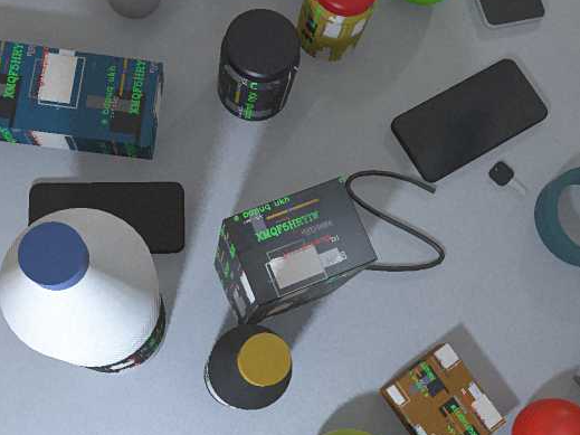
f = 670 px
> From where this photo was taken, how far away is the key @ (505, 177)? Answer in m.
0.695 m.
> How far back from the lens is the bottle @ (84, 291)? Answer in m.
0.331 m.
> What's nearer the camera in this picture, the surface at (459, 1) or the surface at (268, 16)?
The surface at (268, 16).
